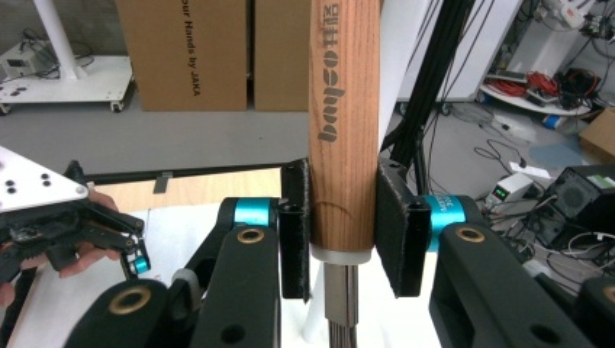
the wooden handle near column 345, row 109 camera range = 9.1cm
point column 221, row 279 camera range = 5.6cm
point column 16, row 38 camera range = 212.1cm
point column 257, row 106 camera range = 208.4cm
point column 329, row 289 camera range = 9.6cm
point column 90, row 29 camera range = 232.6cm
